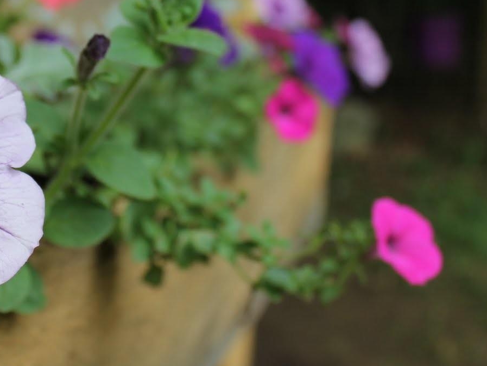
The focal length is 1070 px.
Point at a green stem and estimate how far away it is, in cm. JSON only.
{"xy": [92, 138], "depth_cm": 36.6}
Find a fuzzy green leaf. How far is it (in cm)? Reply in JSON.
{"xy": [77, 223], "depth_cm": 37.0}
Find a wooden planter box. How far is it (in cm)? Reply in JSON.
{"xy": [116, 301], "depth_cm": 42.4}
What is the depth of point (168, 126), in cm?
57.4
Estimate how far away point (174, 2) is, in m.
0.360
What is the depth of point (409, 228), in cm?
40.9
